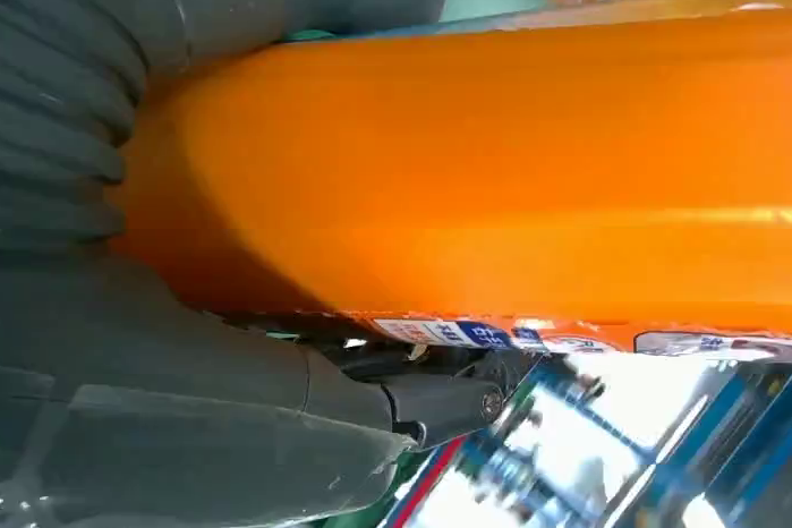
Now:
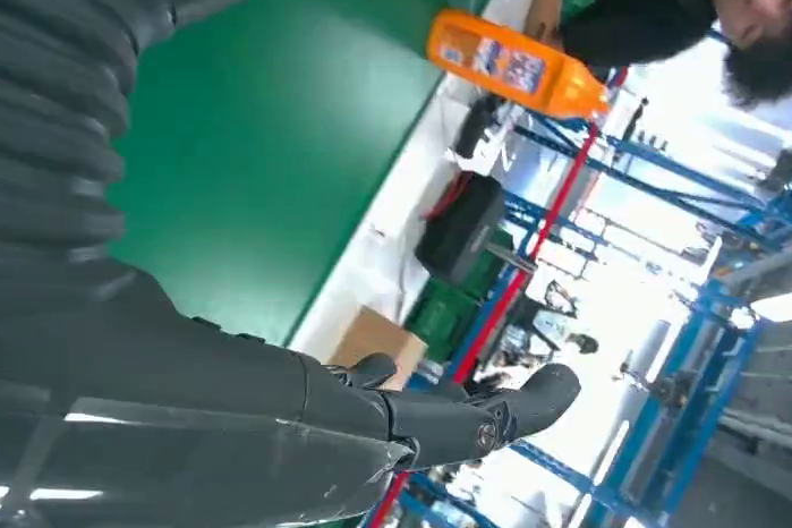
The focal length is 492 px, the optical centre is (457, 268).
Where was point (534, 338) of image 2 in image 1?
hidden
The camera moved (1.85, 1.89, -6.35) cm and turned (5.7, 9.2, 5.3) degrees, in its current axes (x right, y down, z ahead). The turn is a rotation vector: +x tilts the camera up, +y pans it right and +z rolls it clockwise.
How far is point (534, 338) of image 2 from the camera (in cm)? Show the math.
Match in image 1: hidden, so can't triangulate
Depth: about 426.5 cm
